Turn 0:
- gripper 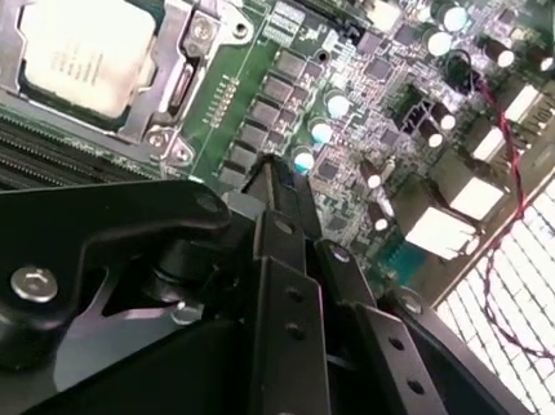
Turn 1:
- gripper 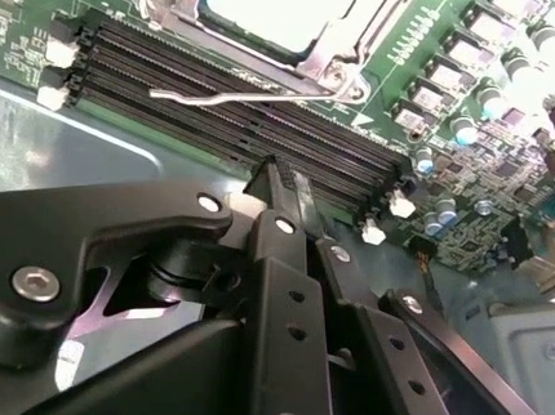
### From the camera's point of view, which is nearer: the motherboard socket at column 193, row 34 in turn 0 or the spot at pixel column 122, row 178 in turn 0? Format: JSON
{"answer": "motherboard socket at column 193, row 34 in turn 0"}

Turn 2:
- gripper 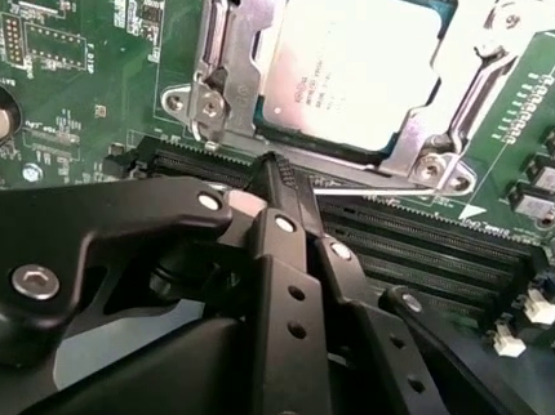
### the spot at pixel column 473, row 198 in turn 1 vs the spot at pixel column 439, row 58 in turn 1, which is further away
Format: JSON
{"answer": "spot at pixel column 473, row 198 in turn 1"}

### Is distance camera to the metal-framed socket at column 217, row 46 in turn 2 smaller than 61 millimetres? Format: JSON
{"answer": false}

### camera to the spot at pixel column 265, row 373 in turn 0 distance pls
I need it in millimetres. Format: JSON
{"answer_mm": 72}

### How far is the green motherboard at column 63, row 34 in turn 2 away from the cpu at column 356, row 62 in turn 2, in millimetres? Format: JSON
{"answer_mm": 91}

